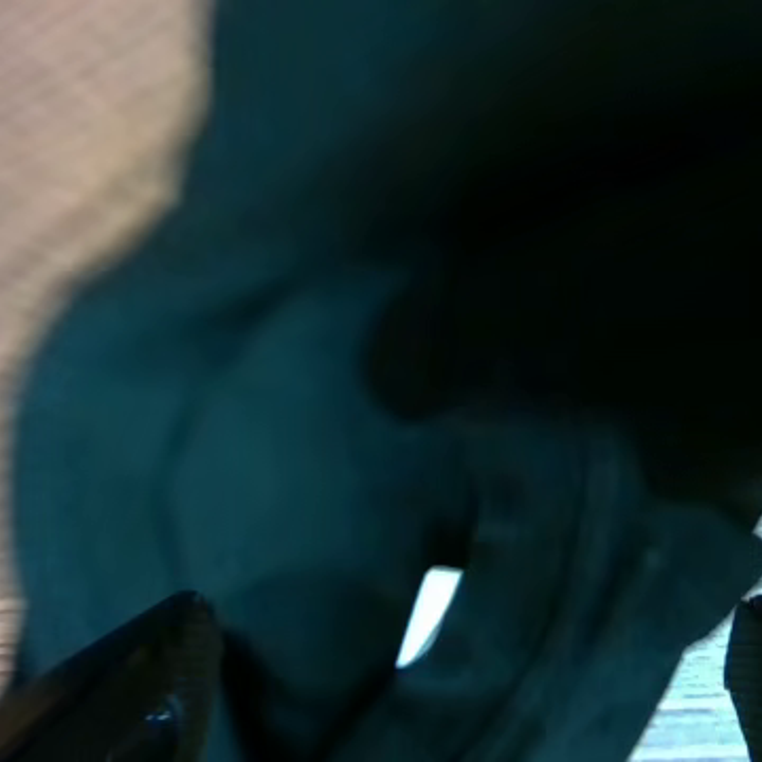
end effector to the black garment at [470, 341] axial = 0.084 m
